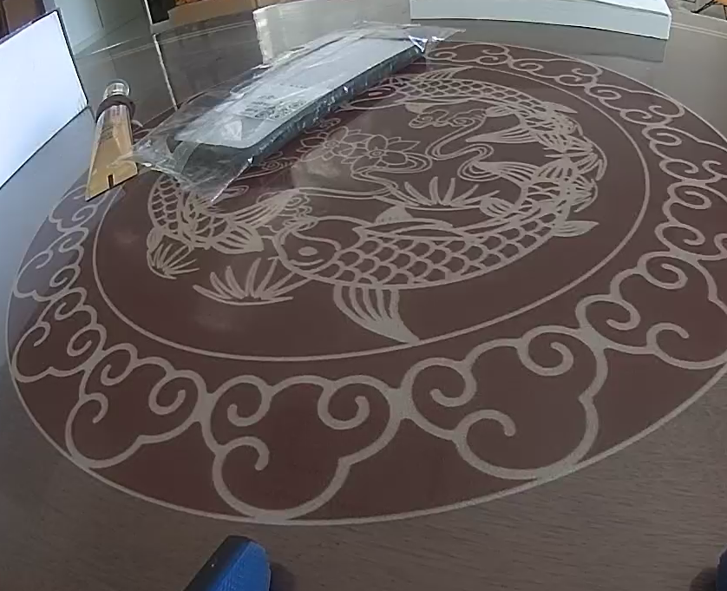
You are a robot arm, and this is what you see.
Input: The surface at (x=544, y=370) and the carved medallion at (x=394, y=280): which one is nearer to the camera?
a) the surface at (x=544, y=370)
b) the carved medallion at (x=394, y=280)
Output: a) the surface at (x=544, y=370)
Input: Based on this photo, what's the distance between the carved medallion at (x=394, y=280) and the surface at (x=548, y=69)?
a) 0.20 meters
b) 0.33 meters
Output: a) 0.20 meters
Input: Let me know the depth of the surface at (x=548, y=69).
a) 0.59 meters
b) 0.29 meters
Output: b) 0.29 meters
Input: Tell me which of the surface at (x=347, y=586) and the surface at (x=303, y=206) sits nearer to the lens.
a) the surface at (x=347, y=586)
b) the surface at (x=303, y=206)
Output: a) the surface at (x=347, y=586)
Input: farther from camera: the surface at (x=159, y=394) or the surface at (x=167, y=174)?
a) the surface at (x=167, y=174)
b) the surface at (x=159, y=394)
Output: a) the surface at (x=167, y=174)
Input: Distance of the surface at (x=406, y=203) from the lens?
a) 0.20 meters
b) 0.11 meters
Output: a) 0.20 meters
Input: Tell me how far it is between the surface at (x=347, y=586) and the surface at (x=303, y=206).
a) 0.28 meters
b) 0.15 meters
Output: b) 0.15 meters
